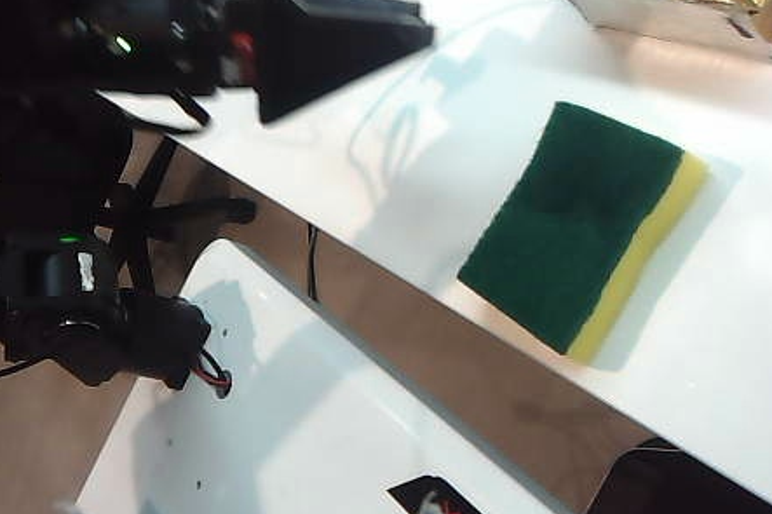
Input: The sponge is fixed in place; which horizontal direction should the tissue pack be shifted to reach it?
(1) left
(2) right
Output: 1
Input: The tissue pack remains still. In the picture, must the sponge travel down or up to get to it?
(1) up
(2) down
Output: 1
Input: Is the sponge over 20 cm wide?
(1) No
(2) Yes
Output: 1
